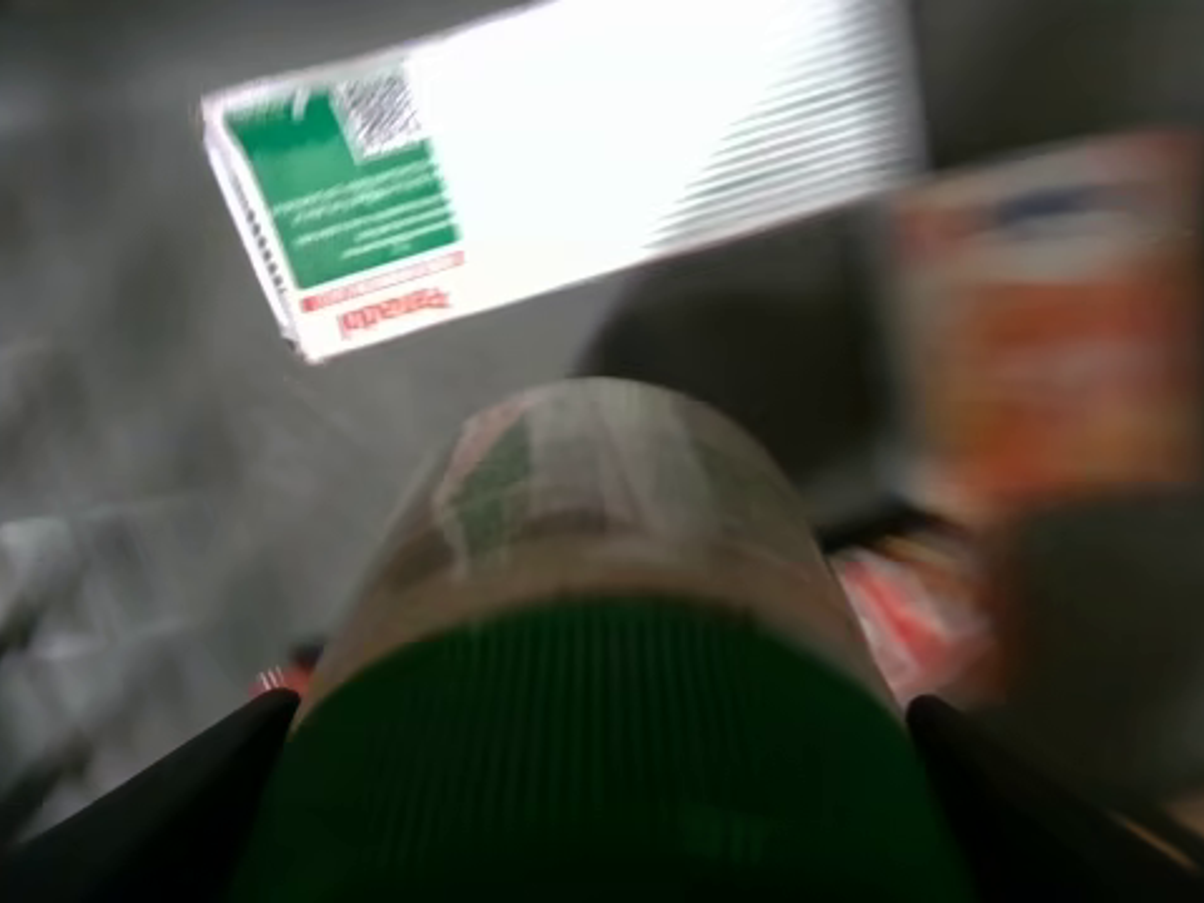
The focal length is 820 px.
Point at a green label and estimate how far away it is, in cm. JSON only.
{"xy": [334, 146], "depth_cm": 15.1}
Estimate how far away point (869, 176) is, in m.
0.172
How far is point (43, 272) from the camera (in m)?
0.167
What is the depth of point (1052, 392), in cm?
16.9
